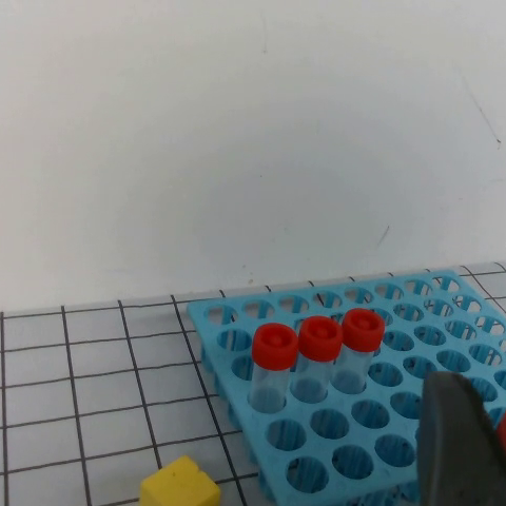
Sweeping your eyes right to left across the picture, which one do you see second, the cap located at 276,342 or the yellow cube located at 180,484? the yellow cube
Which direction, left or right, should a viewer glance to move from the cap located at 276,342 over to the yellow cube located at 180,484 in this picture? left
